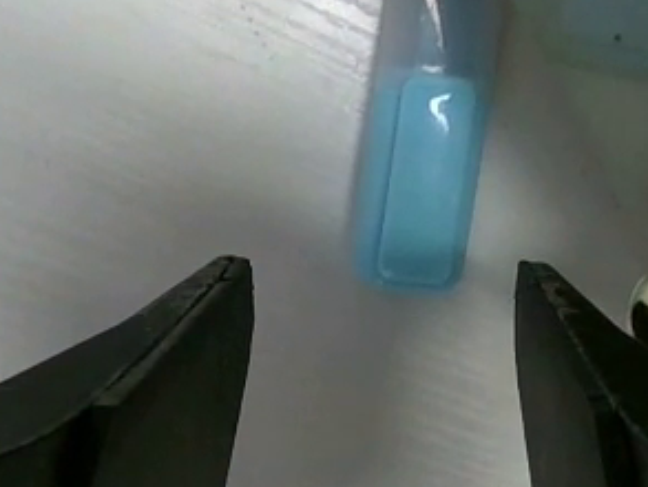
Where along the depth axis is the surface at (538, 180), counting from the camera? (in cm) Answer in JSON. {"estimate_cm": 18.6}
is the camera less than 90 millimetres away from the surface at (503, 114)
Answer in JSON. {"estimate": false}
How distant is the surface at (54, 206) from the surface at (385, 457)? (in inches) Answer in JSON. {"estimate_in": 3.5}
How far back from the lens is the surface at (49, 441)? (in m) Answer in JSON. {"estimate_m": 0.076}
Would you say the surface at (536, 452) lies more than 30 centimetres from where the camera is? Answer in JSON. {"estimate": false}
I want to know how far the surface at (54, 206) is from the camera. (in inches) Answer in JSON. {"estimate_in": 7.3}
